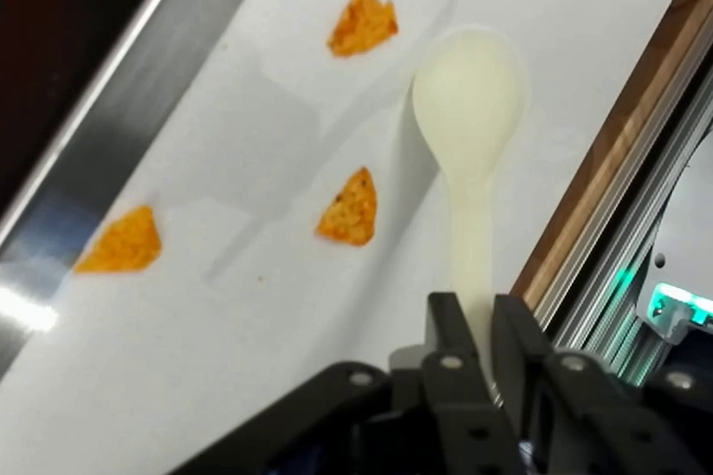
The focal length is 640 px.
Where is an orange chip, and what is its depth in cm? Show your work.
Position in the image: (346, 225)
Edge pixels: (337, 240), (374, 188)
Apparent size = sqrt((374 - 337)**2 + (240 - 188)**2) = 64 px
True size ~ 2.2 cm
Depth = focal length * true size / apparent size = 640 * 2.2 / 64 = 22.0 cm
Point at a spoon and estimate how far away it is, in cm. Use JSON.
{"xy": [469, 95], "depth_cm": 20.1}
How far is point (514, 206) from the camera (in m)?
0.281
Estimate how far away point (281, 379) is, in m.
0.209
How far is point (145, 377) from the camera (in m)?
0.169
